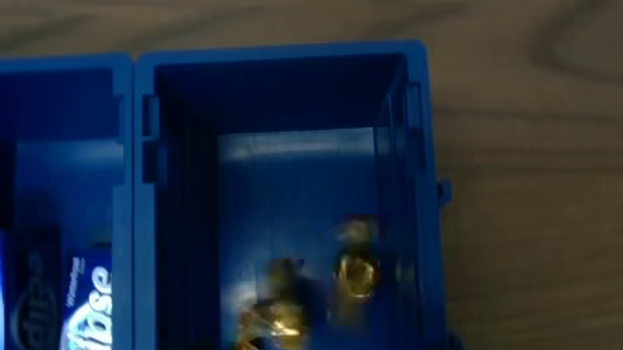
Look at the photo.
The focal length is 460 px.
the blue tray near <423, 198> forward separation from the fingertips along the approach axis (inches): 2.3
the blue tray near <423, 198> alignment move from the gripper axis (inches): right: 1.2, then up: 0.2
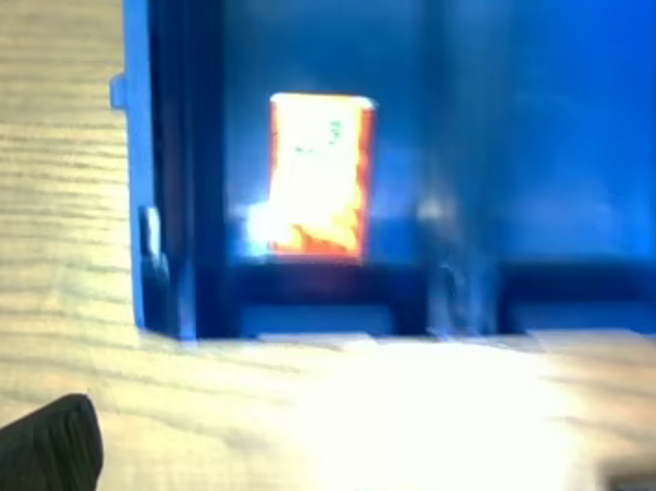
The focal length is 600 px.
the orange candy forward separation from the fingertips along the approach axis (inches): 4.6
